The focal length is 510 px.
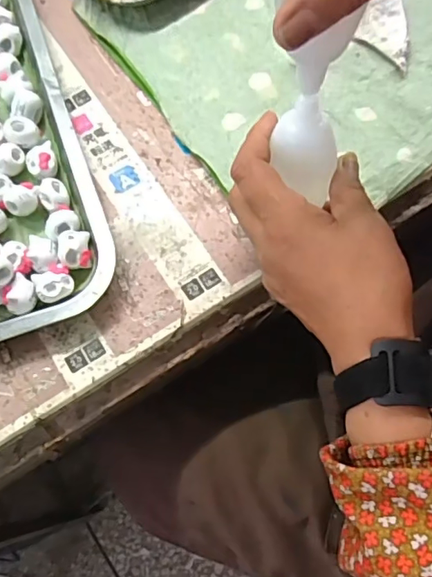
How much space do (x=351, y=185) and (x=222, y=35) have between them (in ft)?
0.70

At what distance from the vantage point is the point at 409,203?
408 mm

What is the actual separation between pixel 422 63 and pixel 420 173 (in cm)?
9.9

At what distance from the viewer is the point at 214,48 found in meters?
0.45

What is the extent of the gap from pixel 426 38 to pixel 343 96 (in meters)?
0.08

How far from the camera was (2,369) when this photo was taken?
0.35m

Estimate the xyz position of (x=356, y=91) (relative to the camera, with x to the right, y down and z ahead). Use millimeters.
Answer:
(111, -149, 430)

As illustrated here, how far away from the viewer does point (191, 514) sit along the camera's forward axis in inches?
16.39

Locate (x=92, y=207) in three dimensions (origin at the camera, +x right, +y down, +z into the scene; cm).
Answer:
(-8.9, -5.3, 38.4)

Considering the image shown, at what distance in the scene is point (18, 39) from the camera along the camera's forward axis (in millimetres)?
445

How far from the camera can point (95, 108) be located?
434 mm

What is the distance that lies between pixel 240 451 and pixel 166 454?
69mm

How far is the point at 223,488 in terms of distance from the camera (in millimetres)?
401

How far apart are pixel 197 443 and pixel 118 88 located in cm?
29.9

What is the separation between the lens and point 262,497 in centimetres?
39.1

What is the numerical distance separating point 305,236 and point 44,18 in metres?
0.33

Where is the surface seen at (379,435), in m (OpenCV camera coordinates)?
(0.090, 0.082, 0.268)

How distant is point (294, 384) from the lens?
43.4cm
